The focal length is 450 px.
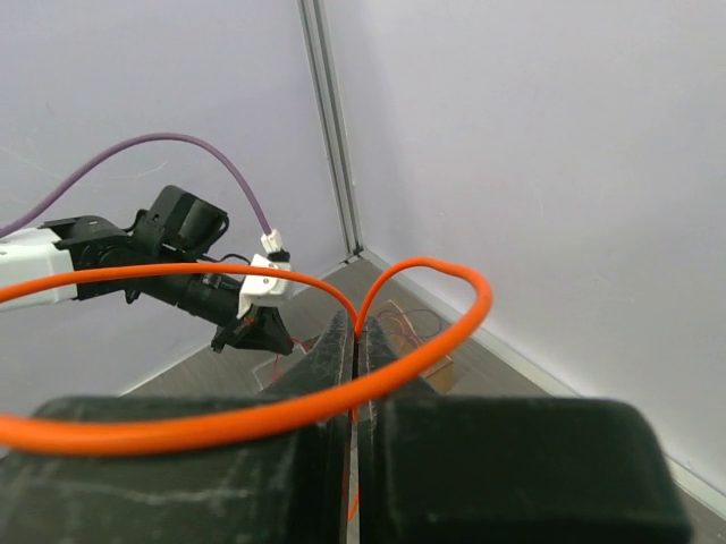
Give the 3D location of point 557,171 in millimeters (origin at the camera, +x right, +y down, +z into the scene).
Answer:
(210, -109, 482)

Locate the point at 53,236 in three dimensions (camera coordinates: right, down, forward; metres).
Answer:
(-0.274, -0.031, 0.388)

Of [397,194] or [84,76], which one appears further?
[397,194]

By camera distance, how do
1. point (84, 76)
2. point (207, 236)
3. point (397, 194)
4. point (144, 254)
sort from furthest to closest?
1. point (397, 194)
2. point (84, 76)
3. point (207, 236)
4. point (144, 254)

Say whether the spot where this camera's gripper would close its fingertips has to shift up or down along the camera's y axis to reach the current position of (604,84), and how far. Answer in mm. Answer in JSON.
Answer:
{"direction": "up", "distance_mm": 188}

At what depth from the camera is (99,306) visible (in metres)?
0.702

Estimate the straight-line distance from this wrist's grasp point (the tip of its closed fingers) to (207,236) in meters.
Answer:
0.359

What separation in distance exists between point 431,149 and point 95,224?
429 millimetres

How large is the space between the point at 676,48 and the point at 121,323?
805 mm

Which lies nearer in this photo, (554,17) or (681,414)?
(554,17)

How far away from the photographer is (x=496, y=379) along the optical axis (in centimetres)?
64.7

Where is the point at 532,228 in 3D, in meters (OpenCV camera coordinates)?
(0.209, -0.054, 0.552)

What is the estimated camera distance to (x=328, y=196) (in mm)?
870

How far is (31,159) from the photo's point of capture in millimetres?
556

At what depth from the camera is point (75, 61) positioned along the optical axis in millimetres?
538

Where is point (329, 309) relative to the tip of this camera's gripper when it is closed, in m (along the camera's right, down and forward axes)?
(-0.060, 0.051, 0.652)

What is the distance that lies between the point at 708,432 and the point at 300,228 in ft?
2.241

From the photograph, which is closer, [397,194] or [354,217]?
[397,194]

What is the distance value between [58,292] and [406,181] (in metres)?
0.501

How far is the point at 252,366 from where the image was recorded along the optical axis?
0.723 meters

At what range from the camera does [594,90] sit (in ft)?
1.338

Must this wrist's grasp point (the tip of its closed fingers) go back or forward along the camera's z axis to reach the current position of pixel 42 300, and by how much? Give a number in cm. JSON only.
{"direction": "forward", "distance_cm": 23.2}

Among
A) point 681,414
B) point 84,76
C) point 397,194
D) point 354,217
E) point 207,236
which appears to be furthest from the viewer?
point 354,217

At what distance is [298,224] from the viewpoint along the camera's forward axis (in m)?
0.859

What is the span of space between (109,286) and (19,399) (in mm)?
447

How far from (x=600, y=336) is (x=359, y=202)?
501 millimetres

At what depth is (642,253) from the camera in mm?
448
